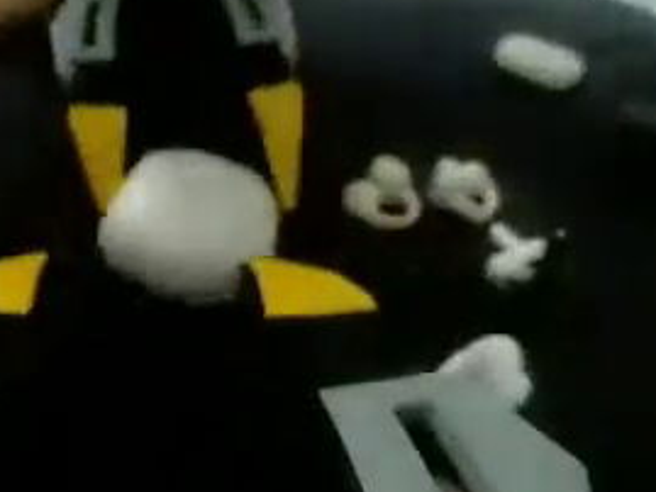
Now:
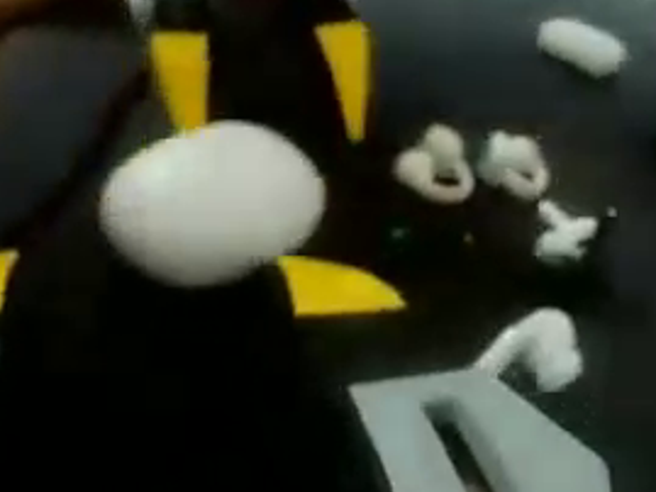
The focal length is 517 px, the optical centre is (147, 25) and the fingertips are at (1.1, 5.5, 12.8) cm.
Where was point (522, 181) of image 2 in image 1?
[472, 205]
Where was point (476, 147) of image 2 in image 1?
[424, 174]
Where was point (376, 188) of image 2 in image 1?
[323, 220]
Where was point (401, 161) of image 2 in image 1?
[348, 192]
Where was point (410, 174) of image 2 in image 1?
[357, 204]
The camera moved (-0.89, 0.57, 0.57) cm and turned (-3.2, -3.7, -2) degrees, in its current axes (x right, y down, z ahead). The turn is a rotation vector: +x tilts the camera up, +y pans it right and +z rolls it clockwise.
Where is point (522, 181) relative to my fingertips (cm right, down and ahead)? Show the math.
In image 1: (472, 205)
Lens distortion: too large to triangulate
Depth by eye ≈ 14.5 cm
Right of the camera ≈ 13.6 cm
Down from the camera ≈ 5.7 cm
From the fingertips = (right, down, depth) - fingertips = (13.6, 5.7, 14.5) - (1.1, 5.5, 12.8) = (12.5, 0.2, 1.7) cm
Would the fingertips close on that exact spot? no
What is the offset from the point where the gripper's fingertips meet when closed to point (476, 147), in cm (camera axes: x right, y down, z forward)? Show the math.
In image 1: (424, 174)
Lens distortion: too large to triangulate
Depth by eye ≈ 17.9 cm
Right of the camera ≈ 13.7 cm
Down from the camera ≈ 5.1 cm
From the fingertips = (right, down, depth) - fingertips = (13.7, 5.1, 17.9) - (1.1, 5.5, 12.8) = (12.6, -0.4, 5.1) cm
Would the fingertips close on that exact spot? no
